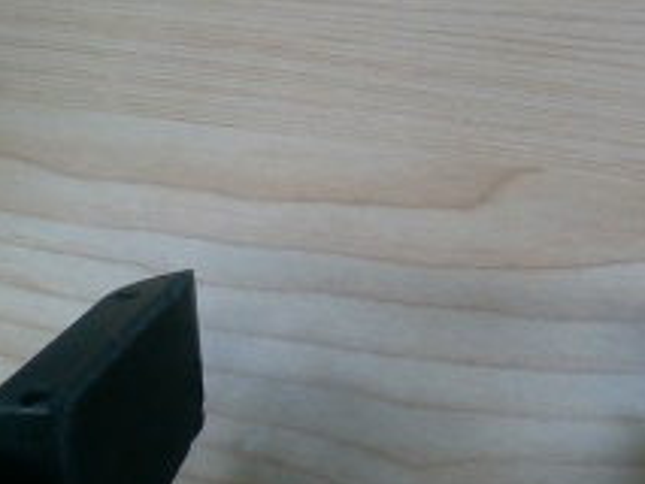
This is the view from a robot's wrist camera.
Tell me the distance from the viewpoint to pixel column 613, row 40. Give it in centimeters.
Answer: 15.6 cm
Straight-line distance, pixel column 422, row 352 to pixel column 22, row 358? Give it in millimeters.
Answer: 73 mm
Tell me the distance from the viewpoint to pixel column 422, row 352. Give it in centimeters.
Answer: 11.6 cm
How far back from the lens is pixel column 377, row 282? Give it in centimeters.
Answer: 12.5 cm
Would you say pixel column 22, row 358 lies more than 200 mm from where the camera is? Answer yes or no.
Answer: no
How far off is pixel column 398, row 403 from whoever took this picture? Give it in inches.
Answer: 4.4 in
